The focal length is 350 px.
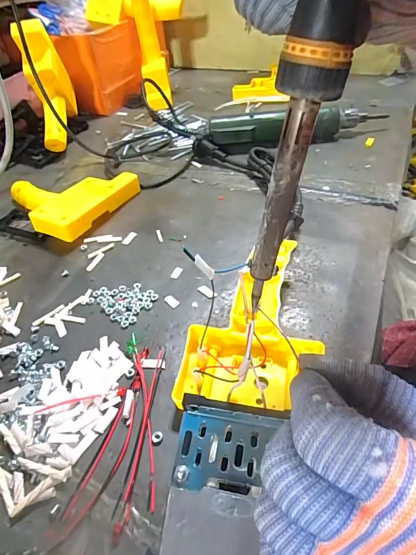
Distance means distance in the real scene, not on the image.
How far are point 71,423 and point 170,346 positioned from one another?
0.092 m

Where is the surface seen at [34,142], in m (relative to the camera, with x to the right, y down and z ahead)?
(-0.271, -0.210, 0.554)

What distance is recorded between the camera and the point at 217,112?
0.624 meters

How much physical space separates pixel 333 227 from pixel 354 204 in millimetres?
50

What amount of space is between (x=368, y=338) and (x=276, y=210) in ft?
0.570

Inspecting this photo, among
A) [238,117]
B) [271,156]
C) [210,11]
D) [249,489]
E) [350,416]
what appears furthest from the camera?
[210,11]

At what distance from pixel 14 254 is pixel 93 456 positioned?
0.256m

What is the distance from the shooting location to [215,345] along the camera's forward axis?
27.1cm

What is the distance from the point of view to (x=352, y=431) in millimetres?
113

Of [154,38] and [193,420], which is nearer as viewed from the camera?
[193,420]

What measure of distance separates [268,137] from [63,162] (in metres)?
0.308

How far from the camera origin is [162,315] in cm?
31.2

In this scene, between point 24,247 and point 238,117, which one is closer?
point 24,247

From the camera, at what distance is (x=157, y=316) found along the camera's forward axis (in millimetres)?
312

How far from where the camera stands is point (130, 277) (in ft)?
1.139

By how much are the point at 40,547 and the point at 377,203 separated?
0.429 m

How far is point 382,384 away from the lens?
0.483 feet

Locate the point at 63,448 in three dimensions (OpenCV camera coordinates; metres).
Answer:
(-0.098, 0.117, 0.232)

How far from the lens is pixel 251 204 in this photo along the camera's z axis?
16.52 inches

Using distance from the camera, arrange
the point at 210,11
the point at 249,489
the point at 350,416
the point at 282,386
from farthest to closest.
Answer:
the point at 210,11
the point at 282,386
the point at 249,489
the point at 350,416

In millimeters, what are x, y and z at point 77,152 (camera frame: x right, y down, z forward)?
(-202, -192, 548)

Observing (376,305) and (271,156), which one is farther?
(271,156)

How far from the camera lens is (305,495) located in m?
0.118
